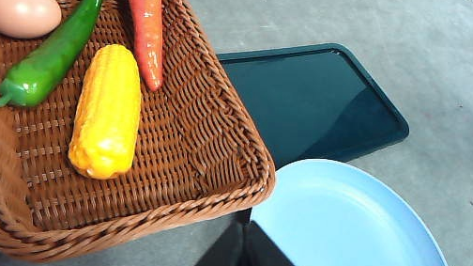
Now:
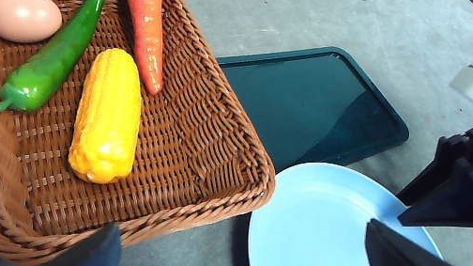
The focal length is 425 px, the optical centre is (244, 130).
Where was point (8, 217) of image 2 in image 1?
[8, 212]
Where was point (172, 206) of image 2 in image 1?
[172, 202]
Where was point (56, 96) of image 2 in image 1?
[56, 92]
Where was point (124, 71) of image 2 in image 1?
[123, 67]
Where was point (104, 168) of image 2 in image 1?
[104, 164]
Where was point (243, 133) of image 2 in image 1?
[243, 129]
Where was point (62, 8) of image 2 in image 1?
[61, 4]
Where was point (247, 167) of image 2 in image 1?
[247, 163]
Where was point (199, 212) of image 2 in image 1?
[199, 208]
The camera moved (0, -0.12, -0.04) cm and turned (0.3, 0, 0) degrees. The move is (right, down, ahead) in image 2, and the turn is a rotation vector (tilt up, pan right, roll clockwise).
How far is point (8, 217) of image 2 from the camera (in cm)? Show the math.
Same point in image 1: (8, 212)
Lens distortion: small
Corrected for the turn = (8, 212) rotated by (-0.3, 0, 0) degrees = (8, 214)
Shift in y = 214 - 217 = -3 px, too small to triangulate
Estimated depth: about 23.3 cm
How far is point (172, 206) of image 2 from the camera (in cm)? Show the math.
Same point in image 1: (172, 202)
Lens distortion: small
Corrected for the turn = (172, 202) rotated by (-0.3, 0, 0) degrees = (172, 204)
Shift in y = 204 - 206 = -2 px, too small to triangulate
Estimated depth: about 33.7 cm
